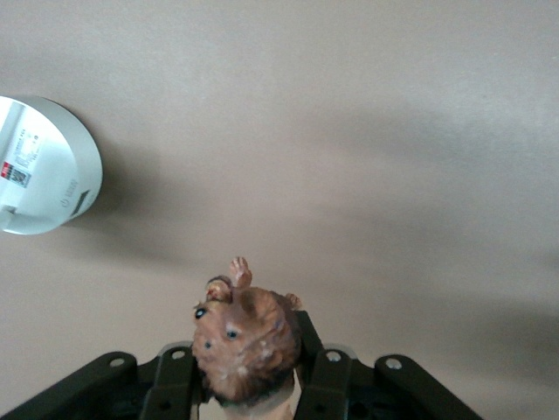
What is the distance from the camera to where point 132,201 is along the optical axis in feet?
1.059

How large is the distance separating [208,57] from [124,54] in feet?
0.231

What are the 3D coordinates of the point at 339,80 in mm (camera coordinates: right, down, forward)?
(48, -111, 284)

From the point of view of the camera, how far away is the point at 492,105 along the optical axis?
287mm

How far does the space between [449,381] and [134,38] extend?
1.553 ft

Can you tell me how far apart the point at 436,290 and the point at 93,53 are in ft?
1.273

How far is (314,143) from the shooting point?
0.988ft

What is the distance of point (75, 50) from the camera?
280 millimetres

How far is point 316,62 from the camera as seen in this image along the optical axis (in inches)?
10.99

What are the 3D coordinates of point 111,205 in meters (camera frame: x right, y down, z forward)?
(-0.164, -0.008, 0.324)

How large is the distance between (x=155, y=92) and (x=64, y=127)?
0.078m

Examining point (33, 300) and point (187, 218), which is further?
point (33, 300)

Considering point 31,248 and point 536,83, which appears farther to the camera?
point 31,248

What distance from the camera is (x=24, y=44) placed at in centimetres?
27.9

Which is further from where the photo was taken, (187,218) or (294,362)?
(187,218)

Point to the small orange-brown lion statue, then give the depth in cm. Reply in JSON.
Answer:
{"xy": [246, 337], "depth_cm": 10.1}

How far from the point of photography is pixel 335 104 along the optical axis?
29.0cm

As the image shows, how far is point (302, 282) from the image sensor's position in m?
0.347
